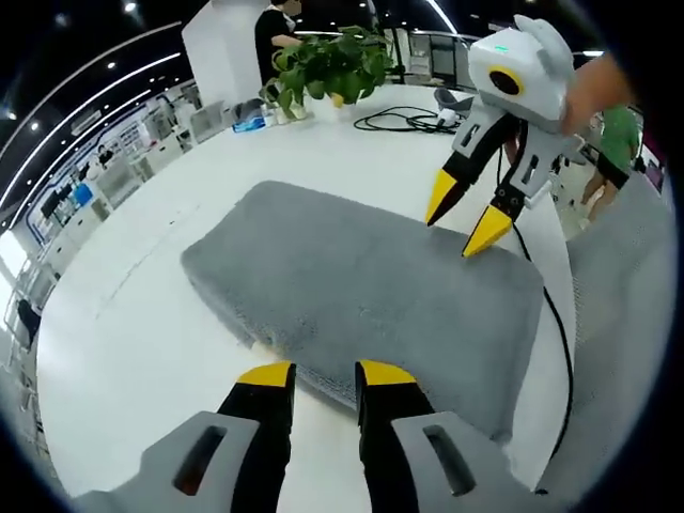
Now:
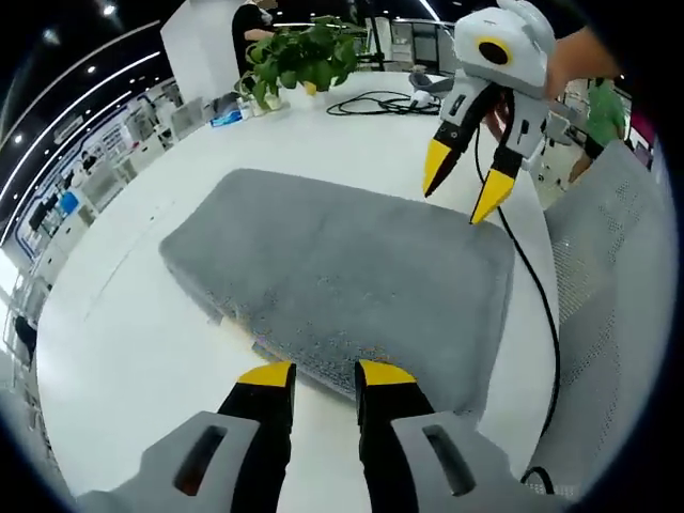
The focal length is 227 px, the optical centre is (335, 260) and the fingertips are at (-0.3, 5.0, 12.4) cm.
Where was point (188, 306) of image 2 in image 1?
[213, 323]
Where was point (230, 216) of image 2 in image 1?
[259, 230]
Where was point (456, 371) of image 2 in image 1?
[480, 397]
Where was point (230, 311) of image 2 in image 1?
[265, 337]
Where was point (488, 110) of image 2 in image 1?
[509, 138]
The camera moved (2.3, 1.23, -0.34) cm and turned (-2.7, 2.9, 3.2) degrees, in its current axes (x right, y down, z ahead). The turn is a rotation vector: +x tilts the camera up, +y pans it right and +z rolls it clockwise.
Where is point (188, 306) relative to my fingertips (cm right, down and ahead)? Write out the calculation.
In image 1: (213, 323)
Lens distortion: too large to triangulate
Depth ≈ 18.8 cm
Right of the camera ≈ -14.6 cm
Down from the camera ≈ 4.6 cm
From the fingertips = (right, down, depth) − fingertips = (-14.6, 4.6, 18.8) − (-0.3, 5.0, 12.4) = (-14.3, -0.4, 6.4) cm
Between the fingers? no
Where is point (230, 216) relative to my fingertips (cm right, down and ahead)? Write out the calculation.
In image 1: (259, 230)
Lens distortion: too large to triangulate
Depth ≈ 24.4 cm
Right of the camera ≈ -12.4 cm
Down from the camera ≈ -5.2 cm
From the fingertips = (right, down, depth) − fingertips = (-12.4, -5.2, 24.4) − (-0.3, 5.0, 12.4) = (-12.1, -10.2, 12.0) cm
Between the fingers? no
